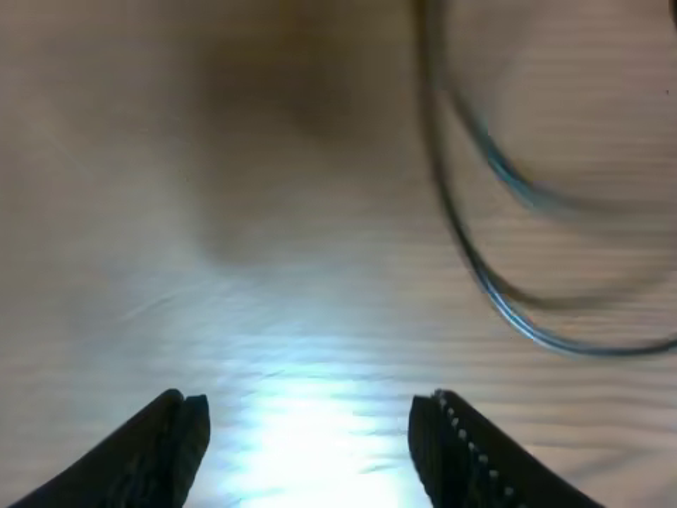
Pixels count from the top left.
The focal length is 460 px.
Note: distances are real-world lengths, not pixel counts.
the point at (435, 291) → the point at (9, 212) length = 163 millimetres
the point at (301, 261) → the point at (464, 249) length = 65 millimetres
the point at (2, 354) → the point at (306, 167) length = 135 millimetres
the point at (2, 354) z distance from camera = 165 millimetres
